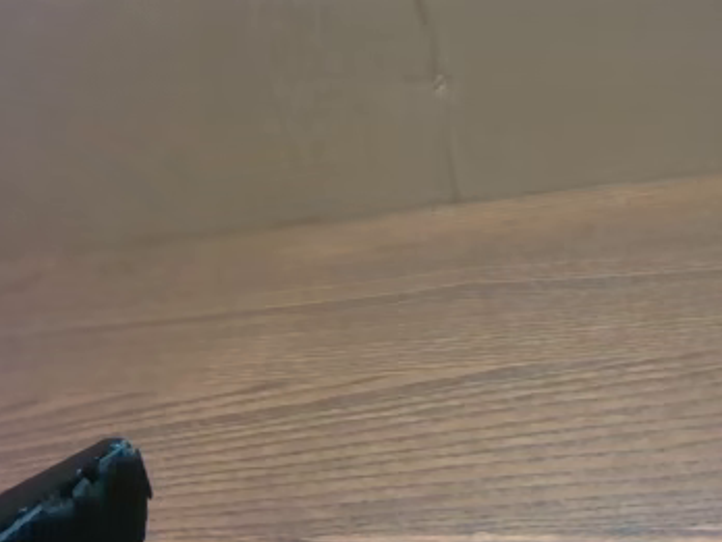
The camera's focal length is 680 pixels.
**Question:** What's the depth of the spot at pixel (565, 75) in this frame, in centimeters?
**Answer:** Looks like 54.7 centimeters.

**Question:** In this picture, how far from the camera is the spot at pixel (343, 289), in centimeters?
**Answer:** Close to 54.6 centimeters.

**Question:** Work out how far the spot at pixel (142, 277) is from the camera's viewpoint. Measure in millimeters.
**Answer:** 667 millimeters.

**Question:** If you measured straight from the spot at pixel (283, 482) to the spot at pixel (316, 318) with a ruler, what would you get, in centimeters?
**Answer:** It's about 16.3 centimeters.

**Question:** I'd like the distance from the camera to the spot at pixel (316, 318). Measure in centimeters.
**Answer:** Roughly 51.8 centimeters from the viewpoint.

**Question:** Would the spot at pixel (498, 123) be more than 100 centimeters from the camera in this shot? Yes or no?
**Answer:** no

